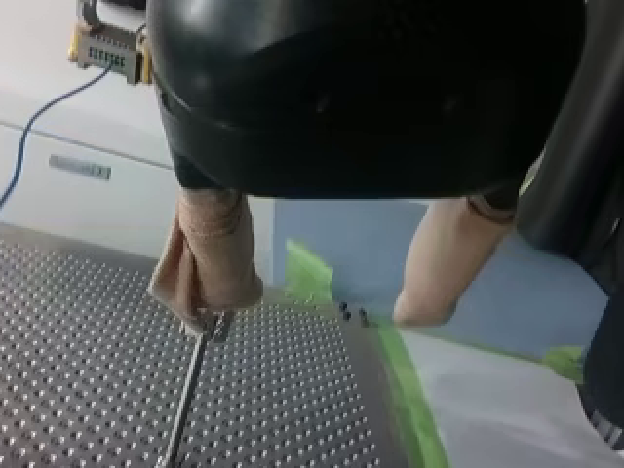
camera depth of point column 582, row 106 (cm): 124
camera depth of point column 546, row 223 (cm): 128
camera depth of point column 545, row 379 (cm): 80
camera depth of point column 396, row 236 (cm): 115
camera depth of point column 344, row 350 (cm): 69
